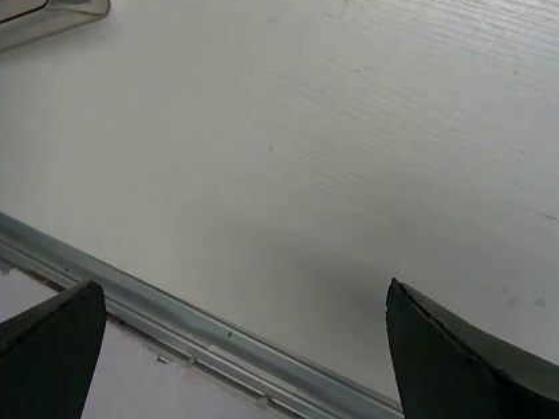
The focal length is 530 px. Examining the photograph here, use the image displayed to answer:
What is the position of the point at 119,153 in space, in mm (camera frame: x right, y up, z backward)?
(-116, 41, -382)

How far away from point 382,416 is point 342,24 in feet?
0.867

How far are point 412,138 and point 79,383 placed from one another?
24.5 centimetres

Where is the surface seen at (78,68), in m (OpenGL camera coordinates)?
(-0.144, 0.101, -0.376)

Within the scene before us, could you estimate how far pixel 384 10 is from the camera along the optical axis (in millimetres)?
306

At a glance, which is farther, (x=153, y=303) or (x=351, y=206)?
(x=153, y=303)

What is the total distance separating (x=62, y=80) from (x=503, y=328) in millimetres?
347

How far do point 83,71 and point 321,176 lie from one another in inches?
7.36

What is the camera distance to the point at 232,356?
15.79 inches

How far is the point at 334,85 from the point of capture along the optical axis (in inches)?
12.74

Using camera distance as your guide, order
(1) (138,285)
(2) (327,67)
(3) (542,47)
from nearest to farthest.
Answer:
(3) (542,47)
(2) (327,67)
(1) (138,285)

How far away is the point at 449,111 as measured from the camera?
0.307 meters

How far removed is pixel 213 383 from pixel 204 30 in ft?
0.843

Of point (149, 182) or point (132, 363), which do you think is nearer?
point (149, 182)

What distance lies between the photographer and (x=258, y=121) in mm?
344

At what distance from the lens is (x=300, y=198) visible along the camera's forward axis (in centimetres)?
34.7

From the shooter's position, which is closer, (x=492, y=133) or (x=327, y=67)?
(x=492, y=133)

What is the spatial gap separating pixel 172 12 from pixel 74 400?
0.283 metres

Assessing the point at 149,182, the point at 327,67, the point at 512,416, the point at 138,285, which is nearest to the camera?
the point at 512,416

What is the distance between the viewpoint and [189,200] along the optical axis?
373 mm

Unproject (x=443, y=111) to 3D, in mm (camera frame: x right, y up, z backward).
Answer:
(94, 56, -308)

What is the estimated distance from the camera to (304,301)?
14.32 inches

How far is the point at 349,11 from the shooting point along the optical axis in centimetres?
31.1
